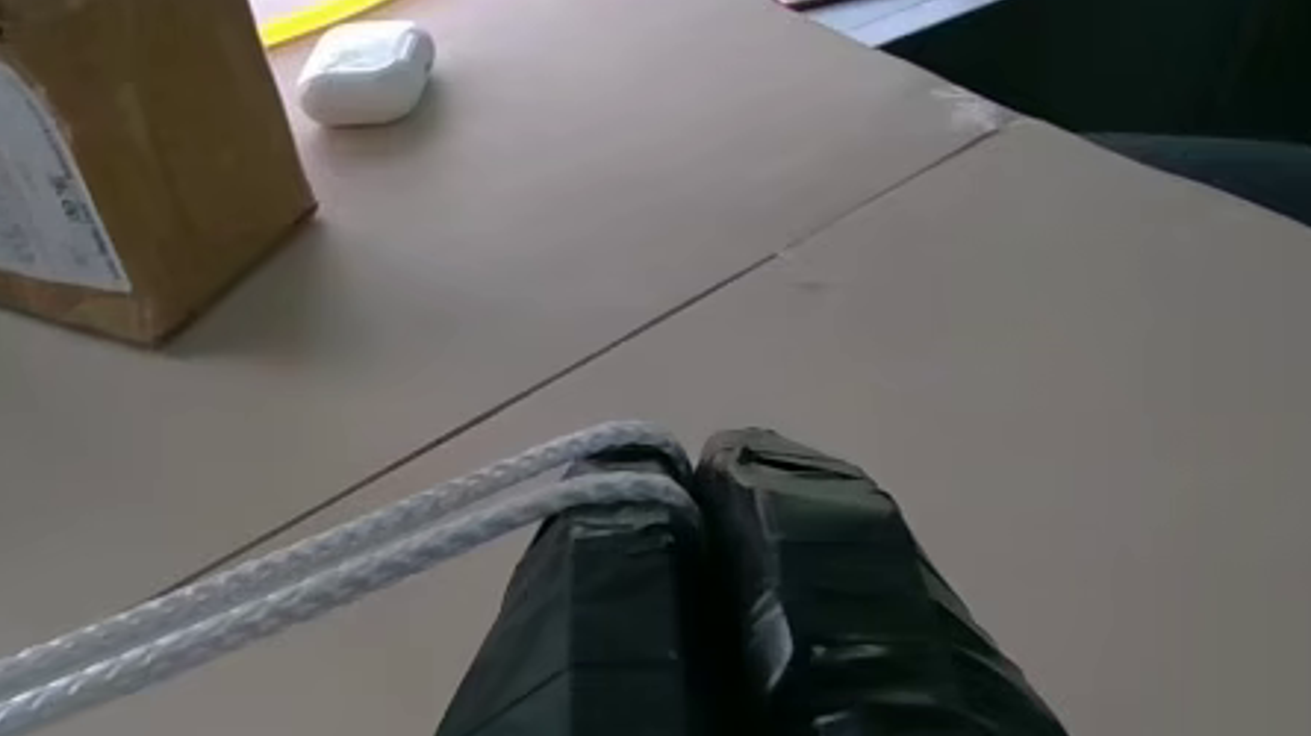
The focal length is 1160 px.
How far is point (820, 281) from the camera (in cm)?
30.9
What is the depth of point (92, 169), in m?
0.32
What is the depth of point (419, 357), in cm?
31.5
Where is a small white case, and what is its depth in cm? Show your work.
Location: (360, 75)
Edge pixels: (299, 75), (431, 75)
Size in pixels = 431 - 299 = 132 px
True size ≈ 4.9 cm
Distance from the camera = focal length * true size / size in pixels = 1160 * 4.9 / 132 = 43.1 cm
